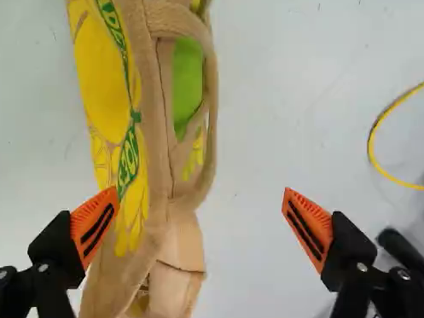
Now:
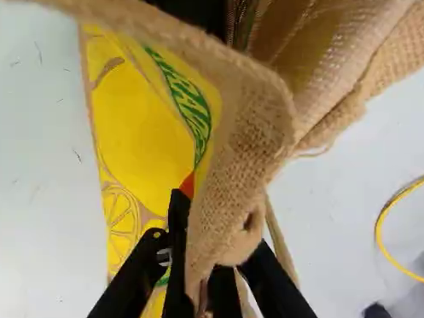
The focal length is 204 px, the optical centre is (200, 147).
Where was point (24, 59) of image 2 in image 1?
[42, 37]
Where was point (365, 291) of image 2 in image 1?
[374, 217]
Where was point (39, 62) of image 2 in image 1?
[53, 38]
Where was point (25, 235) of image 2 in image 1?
[64, 187]
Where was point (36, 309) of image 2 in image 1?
hidden
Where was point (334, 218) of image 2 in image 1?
[326, 143]
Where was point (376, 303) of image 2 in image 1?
[389, 228]
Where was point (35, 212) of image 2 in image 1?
[69, 165]
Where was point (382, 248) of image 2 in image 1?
[380, 168]
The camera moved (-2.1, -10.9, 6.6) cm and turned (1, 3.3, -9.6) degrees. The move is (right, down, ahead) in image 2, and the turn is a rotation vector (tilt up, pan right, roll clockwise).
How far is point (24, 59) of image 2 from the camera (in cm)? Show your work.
Same point in image 1: (42, 37)
Lens distortion: small
Without the rotation = (42, 37) rotated by (-1, -3.3, 9.6) degrees = (46, 10)
Disparity in y = 10 - 59 = -49 px
Pixels from centre = 10 - 147 = -137 px
Depth = (focal length · move down - pixels from centre · move ahead) / disparity = (204 · (-10.9) - (-137) · 6.6) / (-49) = (-2223.6 - (-904.2)) / (-49) = -1319.4 / (-49) = 26.9 cm
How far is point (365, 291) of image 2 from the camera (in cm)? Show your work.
Same point in image 1: (374, 217)
Lens distortion: too large to triangulate
Depth ≈ 55.2 cm
